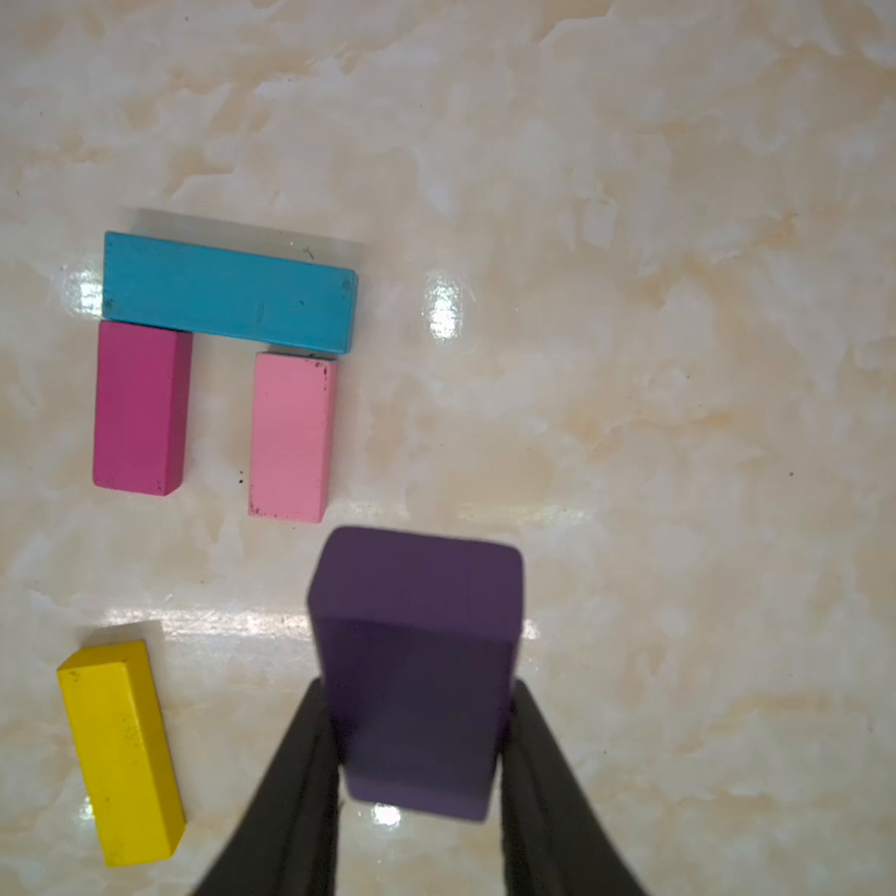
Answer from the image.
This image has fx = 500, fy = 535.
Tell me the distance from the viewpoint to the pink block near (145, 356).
Looks like 18.6 cm.
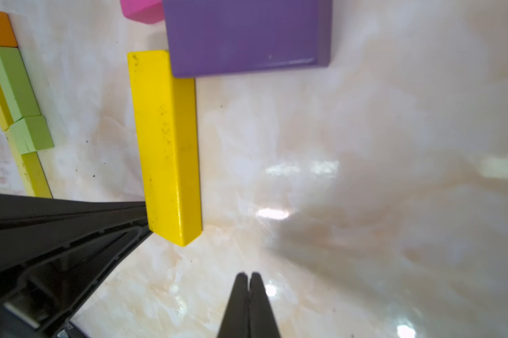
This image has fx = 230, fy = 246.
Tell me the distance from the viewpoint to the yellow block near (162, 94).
Looks like 10.0 cm.
